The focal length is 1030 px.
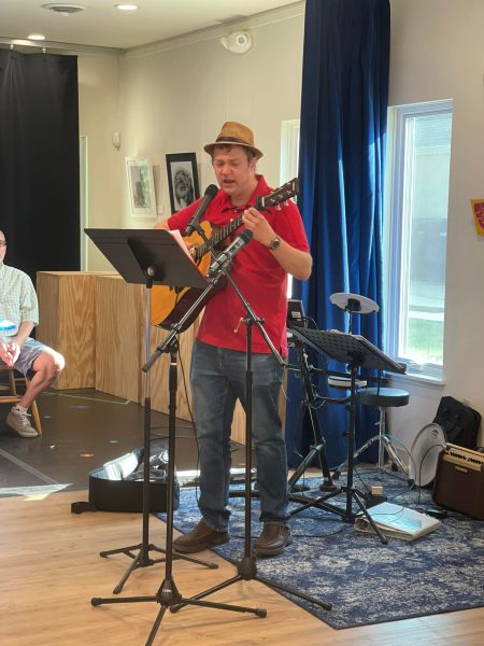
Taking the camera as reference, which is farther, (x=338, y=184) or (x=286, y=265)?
(x=338, y=184)

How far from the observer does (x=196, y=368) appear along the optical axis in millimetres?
4051

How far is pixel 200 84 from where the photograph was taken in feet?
27.0

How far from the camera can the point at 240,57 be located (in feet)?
25.3

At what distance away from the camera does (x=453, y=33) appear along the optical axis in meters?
5.35

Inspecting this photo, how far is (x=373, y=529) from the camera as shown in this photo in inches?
176

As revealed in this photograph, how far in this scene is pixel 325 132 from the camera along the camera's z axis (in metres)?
5.59

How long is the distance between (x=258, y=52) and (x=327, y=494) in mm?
3822

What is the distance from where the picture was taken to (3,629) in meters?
3.31

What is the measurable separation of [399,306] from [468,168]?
1.00 meters

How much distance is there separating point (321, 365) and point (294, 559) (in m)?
1.88

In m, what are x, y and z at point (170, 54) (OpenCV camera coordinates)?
(-0.60, -2.26, 8.67)

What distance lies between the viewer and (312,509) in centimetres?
483

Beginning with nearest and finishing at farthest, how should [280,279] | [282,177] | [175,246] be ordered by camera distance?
[175,246], [280,279], [282,177]

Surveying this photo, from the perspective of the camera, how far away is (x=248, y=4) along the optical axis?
23.4ft

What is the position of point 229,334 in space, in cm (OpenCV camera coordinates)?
(-5, 4, 394)

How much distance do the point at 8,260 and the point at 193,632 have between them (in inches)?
244

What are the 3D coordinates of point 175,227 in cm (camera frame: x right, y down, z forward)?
(-26, -37, 398)

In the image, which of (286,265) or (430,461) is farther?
(430,461)

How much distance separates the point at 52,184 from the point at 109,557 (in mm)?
5645

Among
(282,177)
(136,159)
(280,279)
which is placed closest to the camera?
(280,279)

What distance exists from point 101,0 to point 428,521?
4334mm
